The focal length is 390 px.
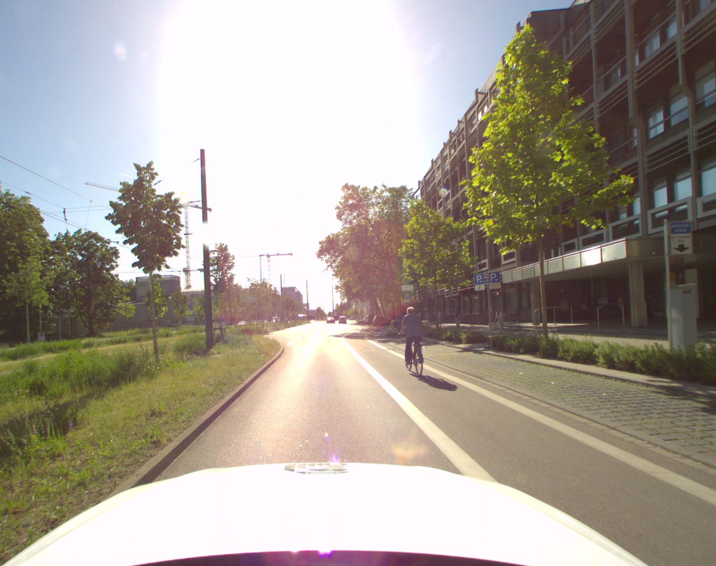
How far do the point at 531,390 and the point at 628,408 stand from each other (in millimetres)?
1690

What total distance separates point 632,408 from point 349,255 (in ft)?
126

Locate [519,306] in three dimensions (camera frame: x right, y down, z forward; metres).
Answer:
(11.71, 1.79, 30.37)

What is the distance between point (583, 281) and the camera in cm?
2764

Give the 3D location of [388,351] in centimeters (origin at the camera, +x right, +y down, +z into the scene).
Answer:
(128, 313, 1802)

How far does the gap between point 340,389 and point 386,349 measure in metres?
10.8

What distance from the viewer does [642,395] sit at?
22.9 feet

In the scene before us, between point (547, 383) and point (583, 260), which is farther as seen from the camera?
point (583, 260)

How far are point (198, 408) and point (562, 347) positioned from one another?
9.98 m

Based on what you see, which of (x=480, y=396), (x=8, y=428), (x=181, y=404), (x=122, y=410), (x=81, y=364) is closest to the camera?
(x=8, y=428)

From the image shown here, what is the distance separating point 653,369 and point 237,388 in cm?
846

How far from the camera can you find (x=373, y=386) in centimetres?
846

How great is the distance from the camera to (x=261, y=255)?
42954 mm

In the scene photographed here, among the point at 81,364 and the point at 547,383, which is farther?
the point at 81,364

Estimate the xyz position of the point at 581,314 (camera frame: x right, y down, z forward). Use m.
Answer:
(14.44, 2.16, 27.40)

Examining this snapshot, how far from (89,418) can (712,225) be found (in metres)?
22.9

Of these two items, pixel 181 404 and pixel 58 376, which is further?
pixel 58 376

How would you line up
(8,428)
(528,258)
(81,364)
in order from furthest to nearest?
1. (528,258)
2. (81,364)
3. (8,428)

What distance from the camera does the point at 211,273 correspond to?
21.5m

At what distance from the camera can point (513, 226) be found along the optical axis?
482 inches

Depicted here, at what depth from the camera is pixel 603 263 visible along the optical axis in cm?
1719

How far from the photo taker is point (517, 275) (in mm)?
23495

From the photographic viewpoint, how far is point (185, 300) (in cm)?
4546
